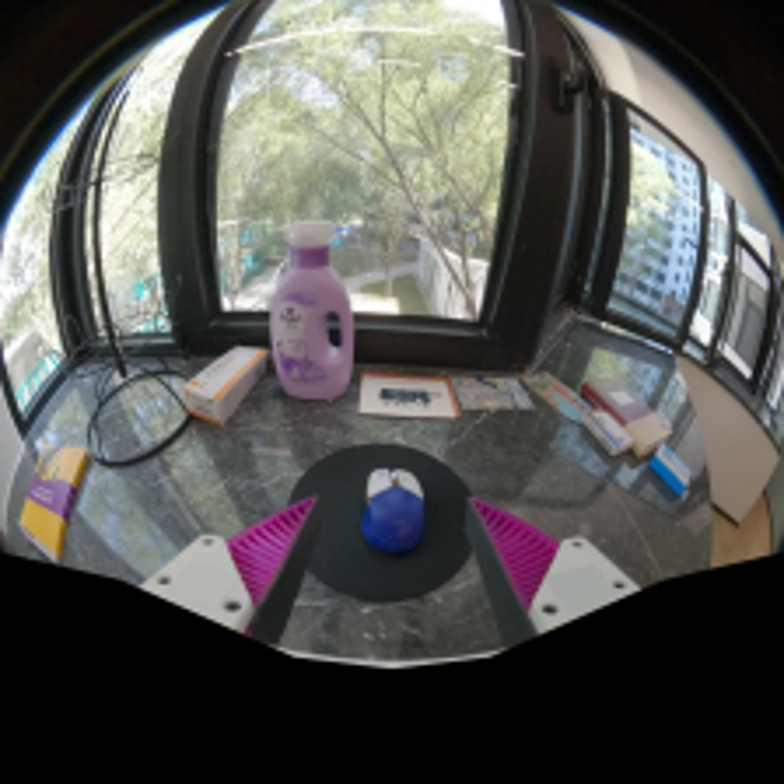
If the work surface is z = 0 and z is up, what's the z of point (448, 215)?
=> Its height is 29 centimeters.
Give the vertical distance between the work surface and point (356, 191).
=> Its height is 32 centimeters.
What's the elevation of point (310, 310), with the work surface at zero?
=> Its height is 15 centimeters.
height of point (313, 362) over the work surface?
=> Its height is 7 centimeters.
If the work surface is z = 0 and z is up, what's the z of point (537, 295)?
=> It's 18 centimeters up.
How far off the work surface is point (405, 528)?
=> Its height is 4 centimeters.
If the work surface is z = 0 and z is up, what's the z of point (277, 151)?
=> Its height is 41 centimeters.
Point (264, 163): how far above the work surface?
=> Its height is 39 centimeters.
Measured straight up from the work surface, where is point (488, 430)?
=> It's 0 centimeters up.
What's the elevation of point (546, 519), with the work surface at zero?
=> It's 0 centimeters up.
